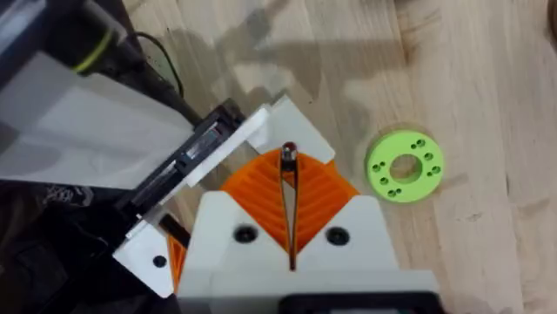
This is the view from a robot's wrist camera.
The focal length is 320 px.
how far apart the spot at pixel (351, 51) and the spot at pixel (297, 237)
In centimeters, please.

27.3 cm

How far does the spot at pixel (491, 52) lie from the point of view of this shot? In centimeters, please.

Depth: 35.2 cm.

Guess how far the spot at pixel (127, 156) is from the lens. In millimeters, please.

170 mm or so.

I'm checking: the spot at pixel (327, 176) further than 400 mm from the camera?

no

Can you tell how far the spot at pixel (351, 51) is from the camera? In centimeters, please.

35.9 cm, roughly.

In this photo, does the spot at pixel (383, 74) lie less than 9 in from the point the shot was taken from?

no

